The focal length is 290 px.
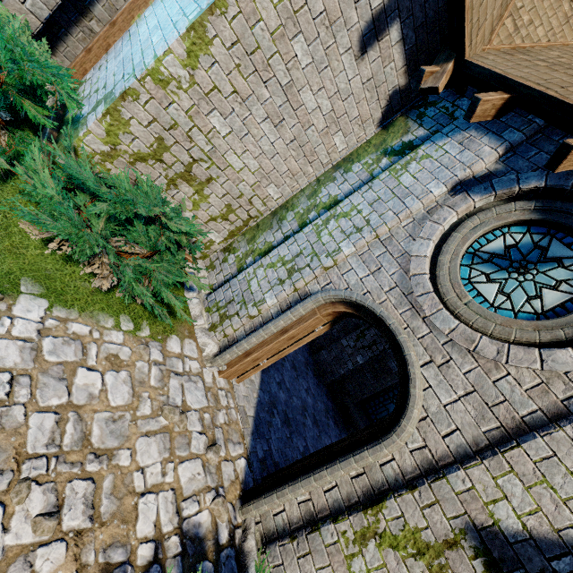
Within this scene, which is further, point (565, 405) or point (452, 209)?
point (452, 209)

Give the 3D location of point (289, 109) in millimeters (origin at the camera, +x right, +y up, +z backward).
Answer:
(50, 2806, -4547)

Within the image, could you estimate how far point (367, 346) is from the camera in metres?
9.09

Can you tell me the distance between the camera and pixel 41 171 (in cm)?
312

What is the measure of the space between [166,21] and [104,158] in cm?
208

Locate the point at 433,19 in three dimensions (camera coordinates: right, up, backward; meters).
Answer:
(2.20, 3.99, -4.27)

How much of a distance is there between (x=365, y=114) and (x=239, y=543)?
6.60 meters

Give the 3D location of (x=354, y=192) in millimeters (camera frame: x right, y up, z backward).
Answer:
(1194, 1669, -5062)

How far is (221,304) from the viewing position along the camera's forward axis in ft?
17.3

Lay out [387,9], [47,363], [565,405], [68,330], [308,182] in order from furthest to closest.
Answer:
[308,182]
[387,9]
[68,330]
[47,363]
[565,405]

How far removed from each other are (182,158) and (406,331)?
166 inches

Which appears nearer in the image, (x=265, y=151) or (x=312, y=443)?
(x=265, y=151)

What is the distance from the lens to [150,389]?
369 centimetres

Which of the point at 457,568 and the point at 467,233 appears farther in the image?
the point at 467,233

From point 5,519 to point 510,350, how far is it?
469 cm

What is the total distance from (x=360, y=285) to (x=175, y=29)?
406 cm

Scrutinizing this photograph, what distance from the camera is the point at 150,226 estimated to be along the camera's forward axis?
446cm

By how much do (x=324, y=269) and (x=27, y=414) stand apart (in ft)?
12.4

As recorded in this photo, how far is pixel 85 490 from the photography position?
2.63 m

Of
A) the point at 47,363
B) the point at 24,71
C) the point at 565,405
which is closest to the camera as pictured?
the point at 565,405

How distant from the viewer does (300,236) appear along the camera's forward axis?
196 inches

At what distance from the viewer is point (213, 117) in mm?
4262

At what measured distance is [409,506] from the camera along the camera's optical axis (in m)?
2.87
